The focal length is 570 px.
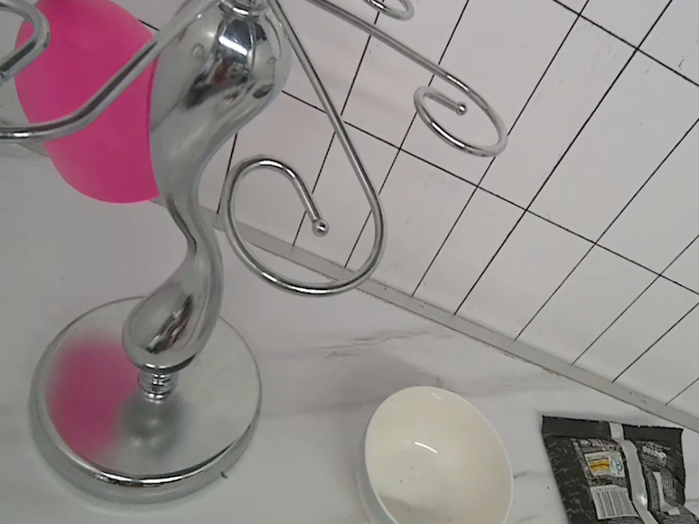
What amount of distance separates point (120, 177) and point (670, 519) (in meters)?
0.53

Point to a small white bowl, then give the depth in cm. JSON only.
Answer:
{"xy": [437, 466], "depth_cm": 45.0}

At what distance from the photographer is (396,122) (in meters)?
0.50

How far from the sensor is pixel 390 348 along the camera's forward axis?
54.1 centimetres

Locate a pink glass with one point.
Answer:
(107,125)

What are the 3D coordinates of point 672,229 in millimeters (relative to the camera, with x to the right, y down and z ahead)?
(305, -29, 506)

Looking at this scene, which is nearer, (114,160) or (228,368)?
(114,160)

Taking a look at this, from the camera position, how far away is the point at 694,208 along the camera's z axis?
1.611 ft

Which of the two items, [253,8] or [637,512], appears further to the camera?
[637,512]

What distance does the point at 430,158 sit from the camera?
51.3cm

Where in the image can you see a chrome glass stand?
(194, 146)

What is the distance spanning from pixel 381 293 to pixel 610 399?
0.908 feet

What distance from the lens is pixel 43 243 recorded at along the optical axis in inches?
19.14

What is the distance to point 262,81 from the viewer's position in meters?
0.25

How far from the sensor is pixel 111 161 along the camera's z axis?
0.32 meters

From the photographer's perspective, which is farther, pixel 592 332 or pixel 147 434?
pixel 592 332

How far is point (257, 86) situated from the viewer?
0.25 m

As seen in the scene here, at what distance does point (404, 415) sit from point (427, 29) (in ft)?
0.92

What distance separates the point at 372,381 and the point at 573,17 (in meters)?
0.32

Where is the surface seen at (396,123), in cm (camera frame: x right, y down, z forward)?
(4.4, -11.1, 50.0)
